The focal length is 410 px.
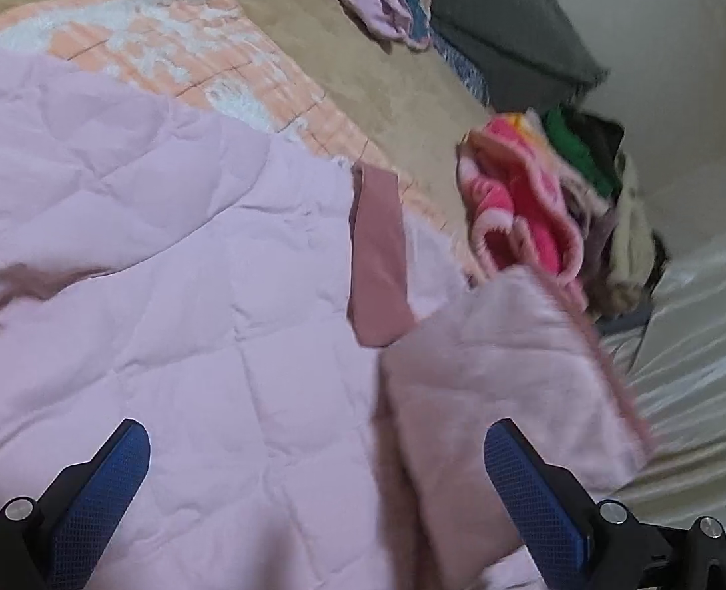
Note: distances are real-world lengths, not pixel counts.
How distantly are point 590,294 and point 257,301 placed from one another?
1.820 m

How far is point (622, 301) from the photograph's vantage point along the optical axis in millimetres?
1634

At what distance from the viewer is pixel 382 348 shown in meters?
0.300

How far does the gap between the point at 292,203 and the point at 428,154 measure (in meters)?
0.467

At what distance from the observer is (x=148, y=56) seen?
0.848ft

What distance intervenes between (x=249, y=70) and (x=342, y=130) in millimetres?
131

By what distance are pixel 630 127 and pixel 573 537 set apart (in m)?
2.426

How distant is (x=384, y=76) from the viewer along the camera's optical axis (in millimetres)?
694

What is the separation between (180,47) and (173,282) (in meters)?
0.254

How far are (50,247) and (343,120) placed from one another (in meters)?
0.401

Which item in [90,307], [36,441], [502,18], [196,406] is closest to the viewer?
[36,441]

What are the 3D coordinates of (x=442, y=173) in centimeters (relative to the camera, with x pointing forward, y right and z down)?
(68.6, 14.2, -21.1)

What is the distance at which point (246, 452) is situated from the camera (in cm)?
18.2

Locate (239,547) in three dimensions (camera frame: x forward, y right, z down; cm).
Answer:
(15.5, -5.4, 11.5)

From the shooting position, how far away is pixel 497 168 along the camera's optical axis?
751 millimetres

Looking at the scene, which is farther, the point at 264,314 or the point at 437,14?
the point at 437,14

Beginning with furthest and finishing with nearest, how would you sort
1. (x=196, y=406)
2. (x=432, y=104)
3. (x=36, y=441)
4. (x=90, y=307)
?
(x=432, y=104) > (x=196, y=406) > (x=90, y=307) > (x=36, y=441)

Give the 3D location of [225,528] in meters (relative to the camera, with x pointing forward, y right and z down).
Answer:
(0.155, -0.059, 0.105)

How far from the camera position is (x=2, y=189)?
115 millimetres

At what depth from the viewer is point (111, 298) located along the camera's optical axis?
15.0 centimetres

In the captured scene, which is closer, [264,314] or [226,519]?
[226,519]

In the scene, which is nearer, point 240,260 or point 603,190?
point 240,260

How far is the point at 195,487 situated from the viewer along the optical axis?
0.503 feet
